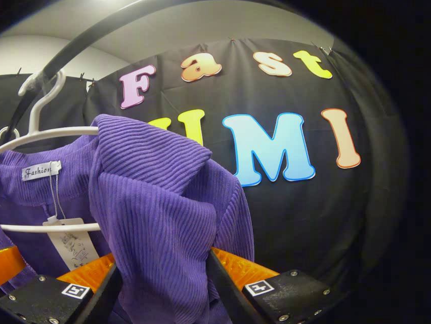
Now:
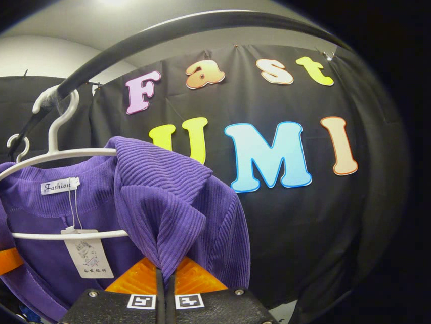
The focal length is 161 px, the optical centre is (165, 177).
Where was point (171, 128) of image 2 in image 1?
[167, 121]
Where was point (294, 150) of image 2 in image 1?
[296, 142]
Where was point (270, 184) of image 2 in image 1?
[272, 178]
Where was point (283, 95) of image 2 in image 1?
[282, 86]
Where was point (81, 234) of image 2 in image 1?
[64, 225]
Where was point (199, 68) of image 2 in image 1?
[194, 61]
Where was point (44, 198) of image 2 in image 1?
[25, 184]
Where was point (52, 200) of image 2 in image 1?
[33, 187]
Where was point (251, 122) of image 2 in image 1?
[250, 113]
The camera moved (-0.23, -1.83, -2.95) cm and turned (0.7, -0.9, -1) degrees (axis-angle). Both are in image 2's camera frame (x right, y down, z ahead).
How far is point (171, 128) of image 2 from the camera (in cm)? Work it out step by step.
Same point in image 1: (167, 121)
Lens distortion: too large to triangulate
Estimated depth ≈ 80.1 cm
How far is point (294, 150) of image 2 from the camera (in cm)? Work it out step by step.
Same point in image 1: (296, 142)
Lens distortion: too large to triangulate
Estimated depth ≈ 49.0 cm
